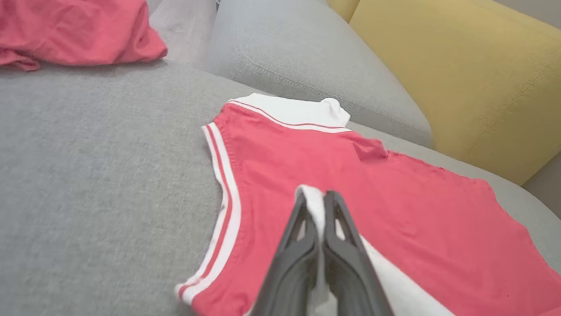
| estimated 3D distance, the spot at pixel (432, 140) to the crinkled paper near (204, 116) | no crinkled paper visible |
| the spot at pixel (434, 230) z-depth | 29.8 centimetres |
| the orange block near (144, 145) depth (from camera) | not found |
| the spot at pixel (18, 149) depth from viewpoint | 20.9 centimetres |
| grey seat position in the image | (294, 40) |
